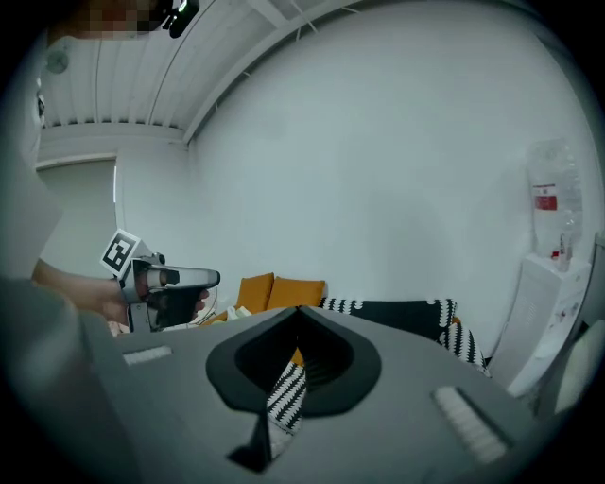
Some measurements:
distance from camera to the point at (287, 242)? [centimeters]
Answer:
Around 116 cm
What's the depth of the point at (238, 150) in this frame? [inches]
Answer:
Around 50 in
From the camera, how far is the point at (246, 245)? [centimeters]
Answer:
Around 142 cm
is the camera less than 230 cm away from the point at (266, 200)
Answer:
Yes
